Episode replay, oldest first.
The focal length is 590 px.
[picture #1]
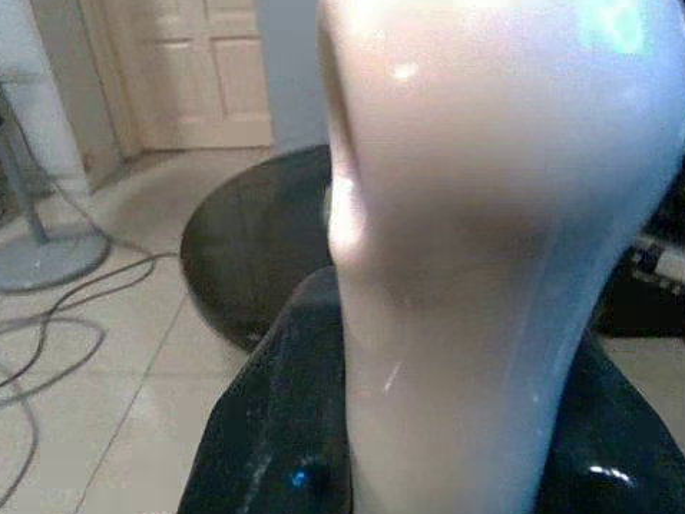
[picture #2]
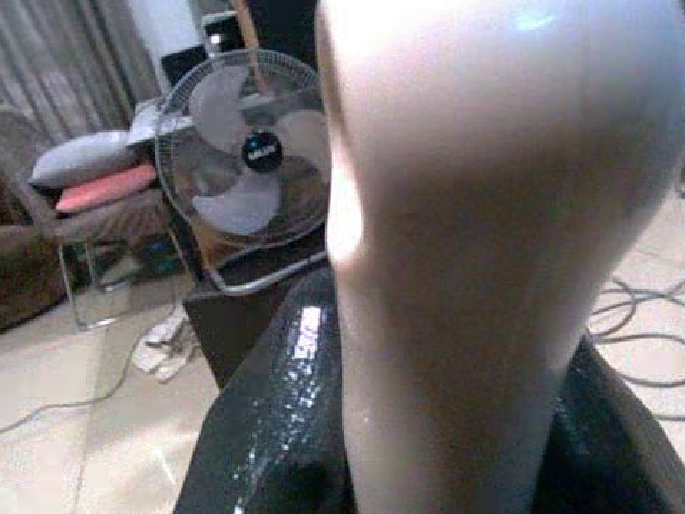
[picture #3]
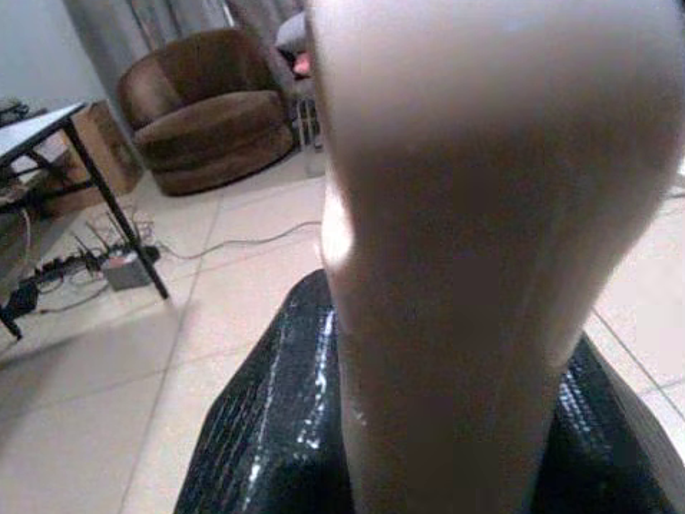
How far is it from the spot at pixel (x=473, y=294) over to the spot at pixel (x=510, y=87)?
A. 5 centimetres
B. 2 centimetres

B. 2 centimetres

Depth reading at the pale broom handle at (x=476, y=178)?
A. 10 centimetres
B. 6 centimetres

B. 6 centimetres

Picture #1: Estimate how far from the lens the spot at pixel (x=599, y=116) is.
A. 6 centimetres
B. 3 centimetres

A. 6 centimetres

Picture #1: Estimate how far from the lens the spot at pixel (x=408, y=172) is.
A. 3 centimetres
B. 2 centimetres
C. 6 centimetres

C. 6 centimetres

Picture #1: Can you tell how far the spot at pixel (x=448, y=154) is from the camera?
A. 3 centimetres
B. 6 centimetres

B. 6 centimetres

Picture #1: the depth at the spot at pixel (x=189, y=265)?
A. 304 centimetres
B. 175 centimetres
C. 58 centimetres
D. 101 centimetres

D. 101 centimetres

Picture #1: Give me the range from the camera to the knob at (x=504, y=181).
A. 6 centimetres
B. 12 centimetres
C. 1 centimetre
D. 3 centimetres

A. 6 centimetres

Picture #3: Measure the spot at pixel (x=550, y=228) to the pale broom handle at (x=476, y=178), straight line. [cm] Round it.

1 centimetre

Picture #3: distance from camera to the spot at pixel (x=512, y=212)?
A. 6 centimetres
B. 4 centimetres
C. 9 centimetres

A. 6 centimetres

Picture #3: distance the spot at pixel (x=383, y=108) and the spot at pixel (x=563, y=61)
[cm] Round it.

2 centimetres

